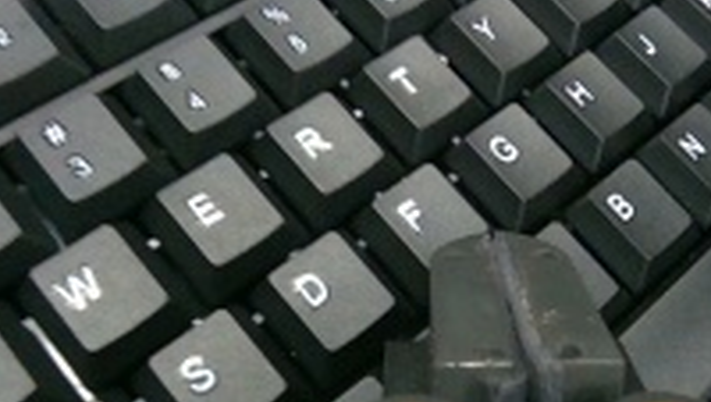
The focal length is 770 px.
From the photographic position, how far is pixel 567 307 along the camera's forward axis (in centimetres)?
8.0

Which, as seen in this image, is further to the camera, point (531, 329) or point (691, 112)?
point (691, 112)

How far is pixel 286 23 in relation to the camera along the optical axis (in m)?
0.126

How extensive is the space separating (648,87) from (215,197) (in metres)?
0.077

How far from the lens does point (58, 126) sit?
11.4 cm

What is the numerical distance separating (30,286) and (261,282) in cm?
2.9

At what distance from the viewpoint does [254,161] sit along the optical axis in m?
0.121

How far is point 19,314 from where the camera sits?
0.107 m

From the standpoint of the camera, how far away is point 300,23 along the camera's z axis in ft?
0.416

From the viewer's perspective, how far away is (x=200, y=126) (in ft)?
0.381

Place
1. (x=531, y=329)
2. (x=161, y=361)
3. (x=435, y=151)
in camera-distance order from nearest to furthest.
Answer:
(x=531, y=329) → (x=161, y=361) → (x=435, y=151)

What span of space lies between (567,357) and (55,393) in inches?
2.53

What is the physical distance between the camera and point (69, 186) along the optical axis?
11.0 centimetres

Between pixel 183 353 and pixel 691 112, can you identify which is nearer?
pixel 183 353

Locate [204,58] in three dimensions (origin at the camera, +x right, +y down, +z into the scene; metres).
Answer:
(-0.023, -0.021, 0.122)

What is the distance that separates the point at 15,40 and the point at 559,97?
0.274 ft

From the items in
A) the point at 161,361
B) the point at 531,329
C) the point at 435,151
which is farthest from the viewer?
the point at 435,151

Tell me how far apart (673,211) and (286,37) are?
0.068m

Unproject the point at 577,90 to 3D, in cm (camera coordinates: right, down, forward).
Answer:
(3.7, -1.8, 12.8)

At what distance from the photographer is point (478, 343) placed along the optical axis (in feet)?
0.252

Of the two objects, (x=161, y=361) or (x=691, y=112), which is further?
(x=691, y=112)

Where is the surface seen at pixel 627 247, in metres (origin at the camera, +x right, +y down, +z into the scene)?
(0.042, 0.007, 0.116)
